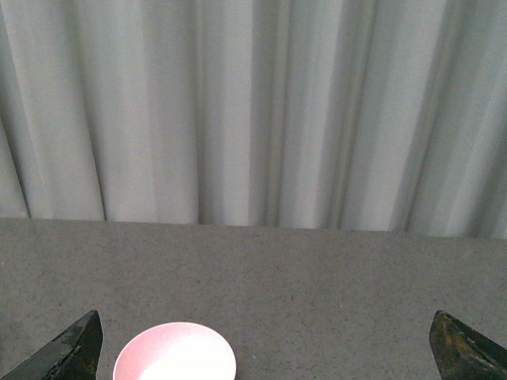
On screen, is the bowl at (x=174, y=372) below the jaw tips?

yes

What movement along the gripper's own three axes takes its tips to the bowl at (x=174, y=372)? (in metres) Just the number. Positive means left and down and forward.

[0.064, 0.287, 0.228]

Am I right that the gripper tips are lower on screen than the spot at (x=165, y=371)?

no

